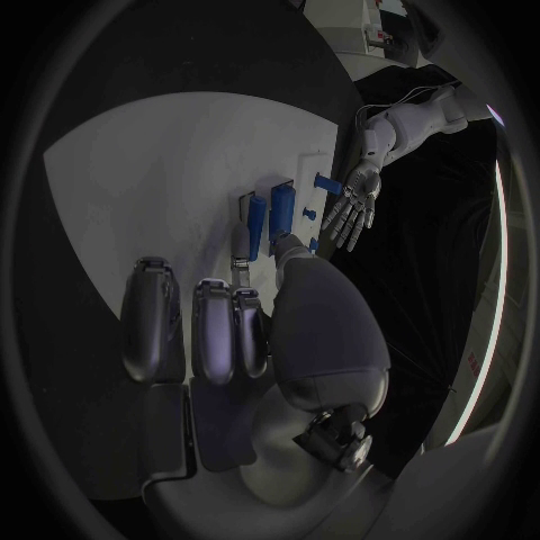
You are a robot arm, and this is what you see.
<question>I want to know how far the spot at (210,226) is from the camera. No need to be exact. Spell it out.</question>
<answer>one hundred twenty-six millimetres</answer>
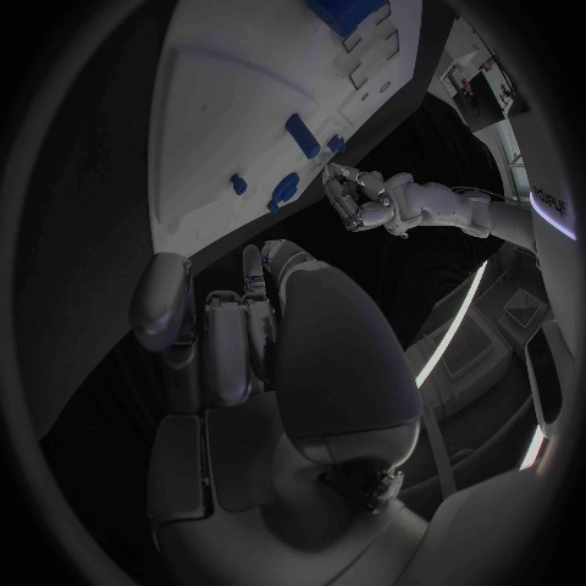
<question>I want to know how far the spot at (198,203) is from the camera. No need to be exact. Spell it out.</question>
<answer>one hundred eighteen millimetres</answer>
